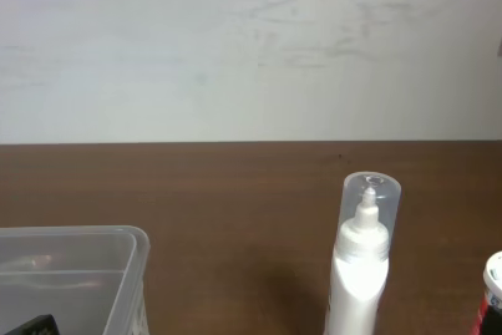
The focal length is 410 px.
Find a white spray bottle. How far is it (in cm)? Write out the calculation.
Location: (348, 328)
Edge pixels: (330, 278), (384, 286)
Size in pixels = √((384 - 330)² + (286 - 278)²) = 55 px
Physical size ≈ 2.9 cm
Depth = focal length · physical size / size in pixels = 410 · 2.9 / 55 = 21.6 cm
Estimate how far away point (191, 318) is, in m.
0.319
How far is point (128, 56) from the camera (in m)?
0.563
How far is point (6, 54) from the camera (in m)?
0.560
